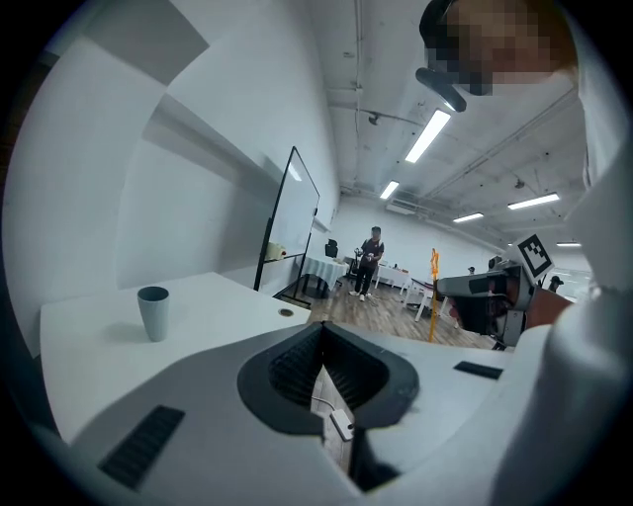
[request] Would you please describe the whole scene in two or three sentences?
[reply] A wide-angle view looks past a dark gripper into a bright room with white walls, strip lights on the ceiling and a wood-look floor. A grey cup stands on a white table at the left, with a framed board on a stand behind it. Someone in dark clothes stands further back near more tables, and part of another person's blurred face is visible at the top right.
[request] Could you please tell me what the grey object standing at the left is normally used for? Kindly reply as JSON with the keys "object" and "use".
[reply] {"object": "cup", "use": "holding drinks"}
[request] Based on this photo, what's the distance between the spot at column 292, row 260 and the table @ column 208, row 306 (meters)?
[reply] around 2.1 m
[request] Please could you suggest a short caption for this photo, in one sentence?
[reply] A gripper's view of a cup on a white table in a bright indoor workspace.
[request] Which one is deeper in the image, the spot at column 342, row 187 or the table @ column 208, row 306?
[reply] the spot at column 342, row 187
